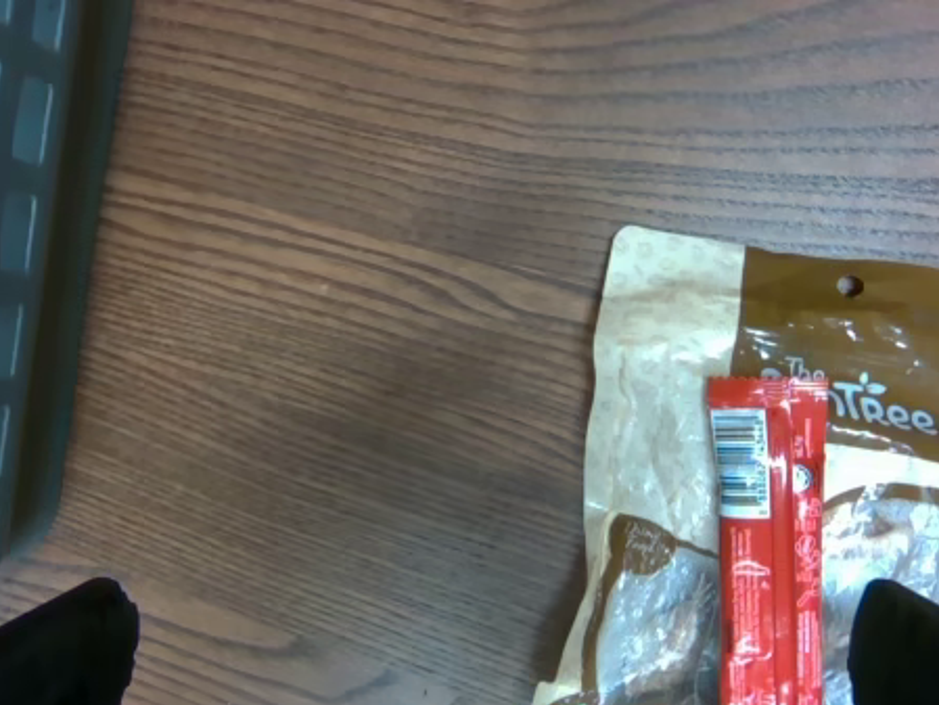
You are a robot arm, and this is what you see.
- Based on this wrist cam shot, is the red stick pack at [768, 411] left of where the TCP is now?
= No.
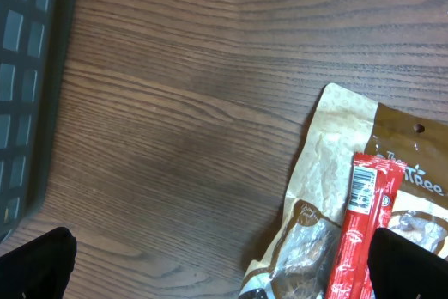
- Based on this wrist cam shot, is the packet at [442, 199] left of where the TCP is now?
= No.
